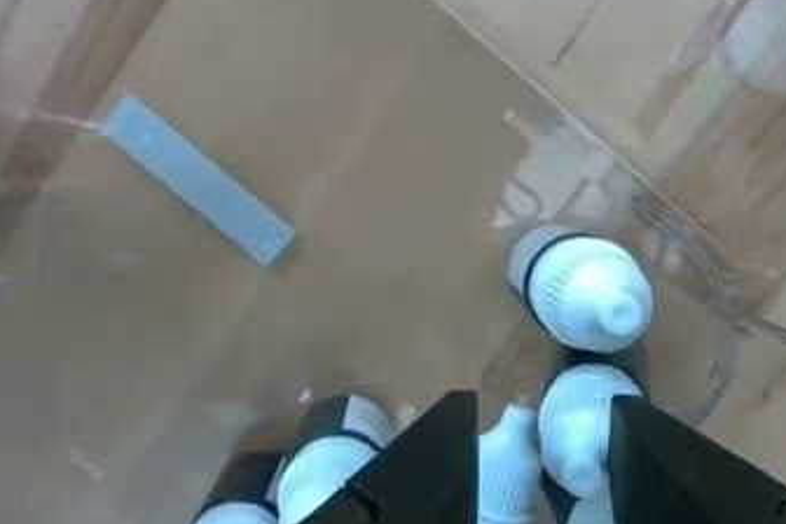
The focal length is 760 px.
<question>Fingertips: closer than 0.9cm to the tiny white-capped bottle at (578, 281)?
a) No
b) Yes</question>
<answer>a) No</answer>
